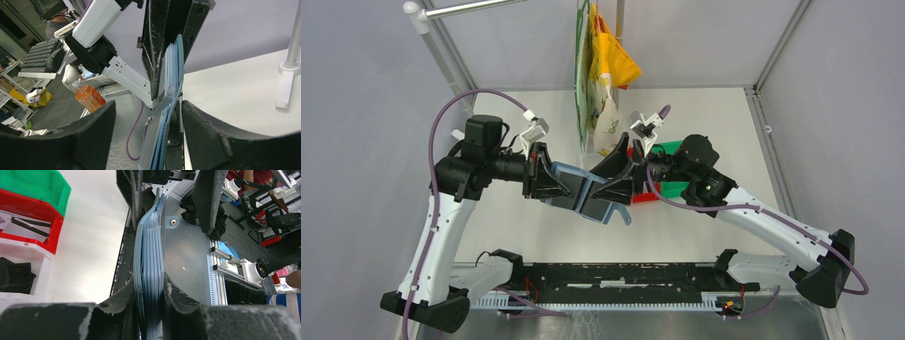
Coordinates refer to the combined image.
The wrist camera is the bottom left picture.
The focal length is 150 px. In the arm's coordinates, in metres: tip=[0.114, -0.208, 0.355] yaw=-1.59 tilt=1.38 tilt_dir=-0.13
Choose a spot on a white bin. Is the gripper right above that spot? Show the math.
White bin: at (39, 265)
Spot straight below the gripper: (87, 311)
Gap right in the picture ≈ -0.139 m
Gap up in the picture ≈ 0.102 m
Picture right, in the arm's axes = (cos(yaw), sin(yaw)) = (cos(-1.59), sin(-1.59)) = (-0.019, -1.000)
Picture up, in the arm's axes = (-sin(yaw), cos(yaw)) = (1.000, -0.019)
Move = gap right × picture right + gap up × picture up = -0.139 × (-0.019, -1.000) + 0.102 × (1.000, -0.019) = (0.105, 0.137) m
Target = tip + move = (0.114, -0.208) + (0.105, 0.137) = (0.219, -0.071) m
Length of the move = √(0.105² + 0.137²) = 0.173 m
Lined up (within 0.02 m)? 0.173 ≥ 0.02, so no
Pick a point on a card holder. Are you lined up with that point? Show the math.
Card holder: at (152, 262)
Spot straight below the gripper: (87, 311)
Gap right in the picture ≈ -0.024 m (measured parallel to the ground, though from here the point appears right of the landing spot)
Gap up in the picture ≈ -0.009 m (measured parallel to the ground, though from here the point appears above the landing spot)
Picture right, in the arm's axes = (cos(yaw), sin(yaw)) = (cos(-1.59), sin(-1.59)) = (-0.019, -1.000)
Picture up, in the arm's axes = (-sin(yaw), cos(yaw)) = (1.000, -0.019)
Move = gap right × picture right + gap up × picture up = -0.024 × (-0.019, -1.000) + (-0.009) × (1.000, -0.019) = (-0.009, 0.024) m
Target = tip + move = (0.114, -0.208) + (-0.009, 0.024) = (0.105, -0.184) m
Length of the move = √((-0.009)² + 0.024²) = 0.026 m
Lined up (within 0.02 m)? 0.026 ≥ 0.02, so no
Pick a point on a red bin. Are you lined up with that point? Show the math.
Red bin: at (53, 230)
Spot straight below the gripper: (87, 311)
Gap right in the picture ≈ -0.130 m
Gap up in the picture ≈ 0.194 m
Picture right, in the arm's axes = (cos(yaw), sin(yaw)) = (cos(-1.59), sin(-1.59)) = (-0.019, -1.000)
Picture up, in the arm's axes = (-sin(yaw), cos(yaw)) = (1.000, -0.019)
Move = gap right × picture right + gap up × picture up = -0.130 × (-0.019, -1.000) + 0.194 × (1.000, -0.019) = (0.196, 0.126) m
Target = tip + move = (0.114, -0.208) + (0.196, 0.126) = (0.310, -0.082) m
Length of the move = √(0.196² + 0.126²) = 0.233 m
Lined up (within 0.02 m)? 0.233 ≥ 0.02, so no
